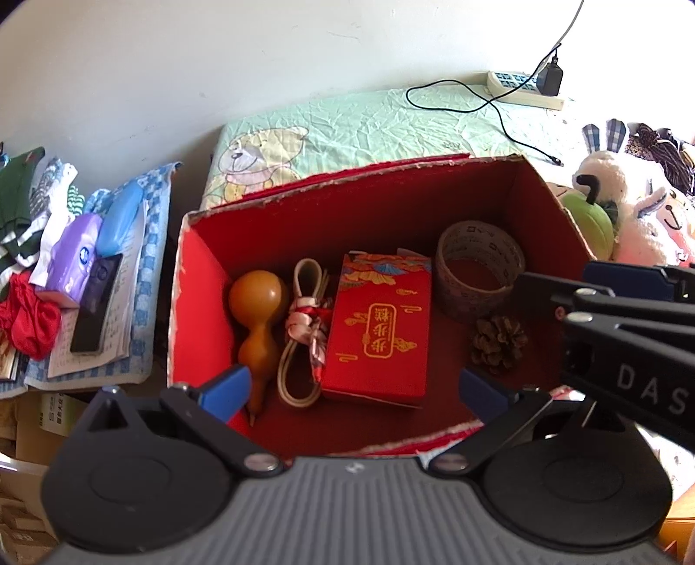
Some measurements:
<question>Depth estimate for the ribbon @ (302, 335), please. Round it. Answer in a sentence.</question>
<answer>As far as I can tell, the ribbon @ (302, 335) is 26 cm from the camera.</answer>
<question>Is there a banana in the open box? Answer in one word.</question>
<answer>No</answer>
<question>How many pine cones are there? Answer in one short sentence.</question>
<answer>There is one pine cone.</answer>
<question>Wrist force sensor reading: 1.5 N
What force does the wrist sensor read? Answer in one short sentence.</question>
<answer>The wrist force sensor reads 1.5 N.</answer>
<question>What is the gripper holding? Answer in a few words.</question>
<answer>Nothing, it's empty.</answer>
